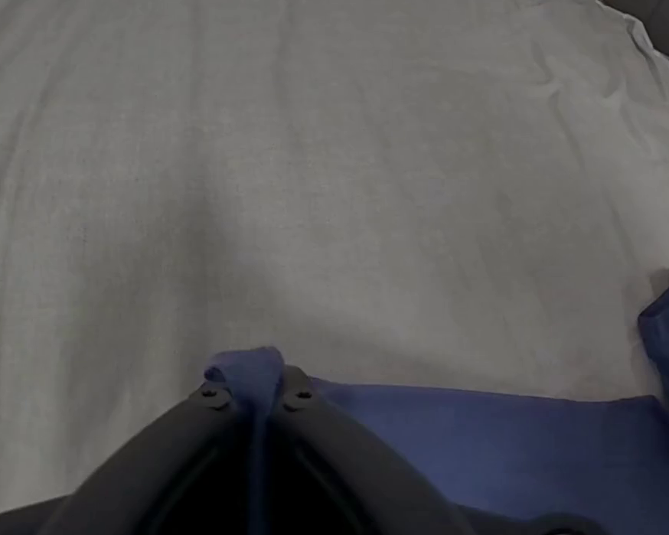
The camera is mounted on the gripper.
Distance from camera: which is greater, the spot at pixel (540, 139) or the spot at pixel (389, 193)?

The spot at pixel (540, 139)

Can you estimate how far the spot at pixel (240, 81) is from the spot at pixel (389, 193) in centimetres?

Roughly 15.9 centimeters

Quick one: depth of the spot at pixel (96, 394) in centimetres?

Roughly 19.8 centimeters

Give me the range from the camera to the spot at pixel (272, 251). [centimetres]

Roughly 26.8 centimeters

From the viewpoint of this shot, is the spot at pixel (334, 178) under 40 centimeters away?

Yes

